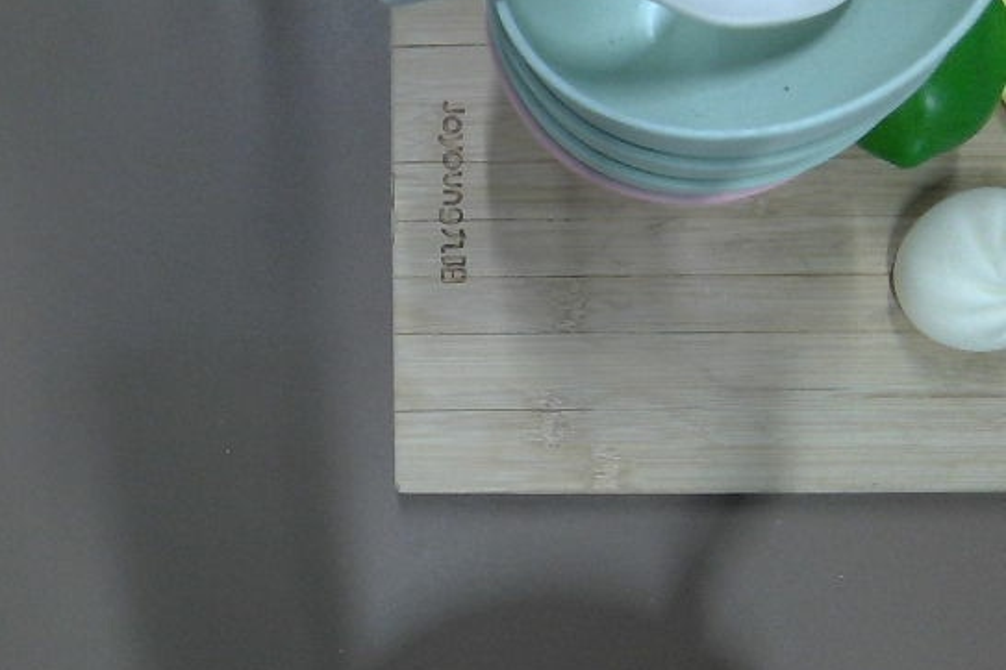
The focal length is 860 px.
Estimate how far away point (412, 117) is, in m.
0.337
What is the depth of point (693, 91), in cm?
27.5
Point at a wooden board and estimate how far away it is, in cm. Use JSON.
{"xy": [604, 341], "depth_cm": 33.9}
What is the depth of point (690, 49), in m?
0.278
